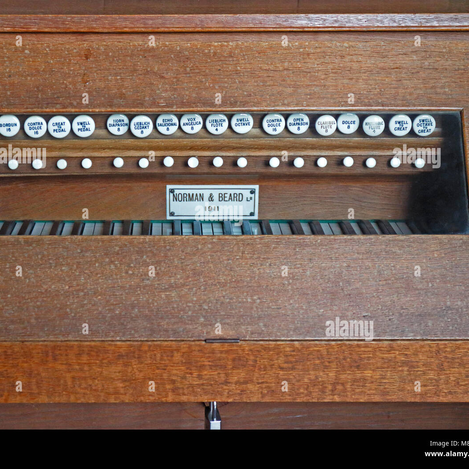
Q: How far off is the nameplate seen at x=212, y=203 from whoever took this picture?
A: 1.034 m.
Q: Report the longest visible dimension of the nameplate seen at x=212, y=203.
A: Roughly 0.125 m at its longest.
